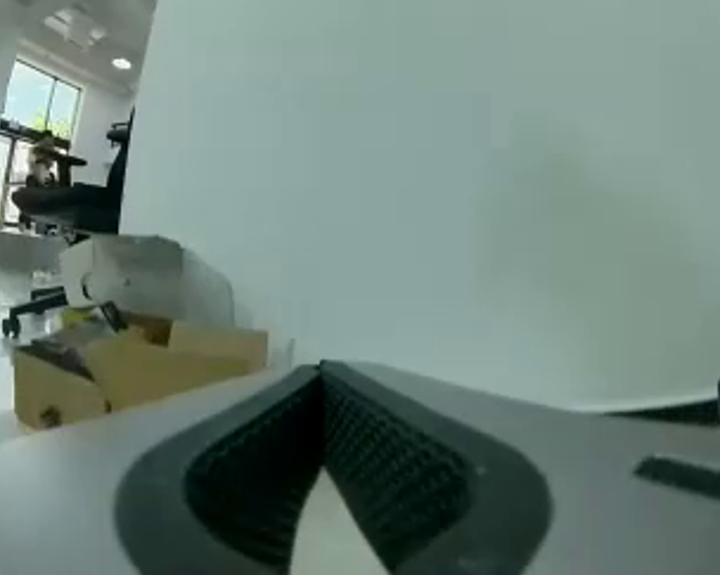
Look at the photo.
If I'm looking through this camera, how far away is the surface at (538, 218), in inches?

~21.2 inches

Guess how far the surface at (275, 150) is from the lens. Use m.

~0.620 metres

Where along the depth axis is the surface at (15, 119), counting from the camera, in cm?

~332.3 centimetres

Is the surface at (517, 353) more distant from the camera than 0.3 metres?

yes

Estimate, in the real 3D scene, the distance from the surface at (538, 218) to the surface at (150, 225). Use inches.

~29.8 inches

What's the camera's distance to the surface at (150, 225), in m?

~0.693 metres

